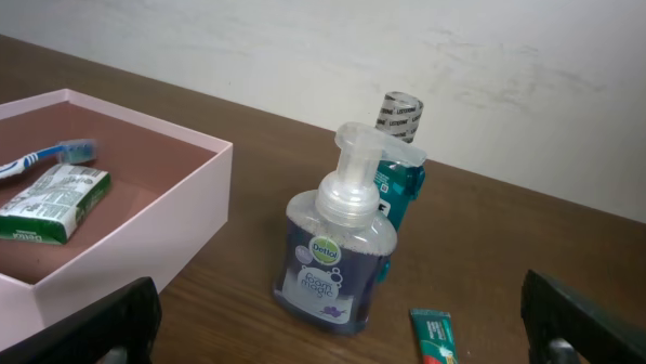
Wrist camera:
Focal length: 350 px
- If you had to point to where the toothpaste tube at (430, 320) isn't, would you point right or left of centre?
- Left
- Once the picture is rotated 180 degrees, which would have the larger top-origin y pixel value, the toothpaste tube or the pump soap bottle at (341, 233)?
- The pump soap bottle
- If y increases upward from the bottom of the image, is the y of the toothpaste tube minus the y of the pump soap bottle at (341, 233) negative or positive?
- Negative
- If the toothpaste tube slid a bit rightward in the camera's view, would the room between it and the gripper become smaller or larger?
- Larger
